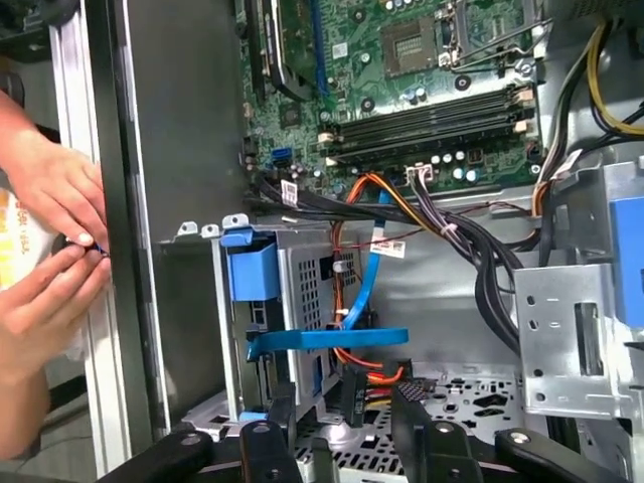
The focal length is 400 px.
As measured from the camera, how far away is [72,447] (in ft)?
5.550

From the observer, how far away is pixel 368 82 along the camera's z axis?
330 mm

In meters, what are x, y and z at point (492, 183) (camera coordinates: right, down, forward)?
(0.129, -0.046, 0.296)

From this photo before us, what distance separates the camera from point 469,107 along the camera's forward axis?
0.962ft

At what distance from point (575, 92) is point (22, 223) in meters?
0.741

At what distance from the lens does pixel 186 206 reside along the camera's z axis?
0.279 m

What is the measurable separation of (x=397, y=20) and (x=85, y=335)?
1.676 feet

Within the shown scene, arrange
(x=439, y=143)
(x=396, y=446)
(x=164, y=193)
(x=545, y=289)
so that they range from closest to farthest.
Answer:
(x=396, y=446)
(x=545, y=289)
(x=164, y=193)
(x=439, y=143)

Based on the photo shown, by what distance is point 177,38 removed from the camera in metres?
0.286

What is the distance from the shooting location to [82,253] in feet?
1.426

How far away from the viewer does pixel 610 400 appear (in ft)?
0.499

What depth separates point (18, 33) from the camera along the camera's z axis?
1.644m

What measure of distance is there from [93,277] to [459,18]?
0.425 metres

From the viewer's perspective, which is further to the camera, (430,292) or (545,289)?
(430,292)

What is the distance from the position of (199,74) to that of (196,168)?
0.264 feet

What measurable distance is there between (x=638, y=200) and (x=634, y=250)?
0.058 feet

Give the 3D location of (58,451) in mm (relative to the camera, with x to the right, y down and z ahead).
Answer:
(-1141, 899, 1728)

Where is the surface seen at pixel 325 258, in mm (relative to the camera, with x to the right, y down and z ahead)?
(4, 8, 281)

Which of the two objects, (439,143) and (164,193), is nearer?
(164,193)

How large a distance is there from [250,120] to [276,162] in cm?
5.5

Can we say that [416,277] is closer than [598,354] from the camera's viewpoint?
No

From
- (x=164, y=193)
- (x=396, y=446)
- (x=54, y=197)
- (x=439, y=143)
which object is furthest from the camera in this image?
(x=54, y=197)

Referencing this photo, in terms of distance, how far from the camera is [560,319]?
0.516 ft
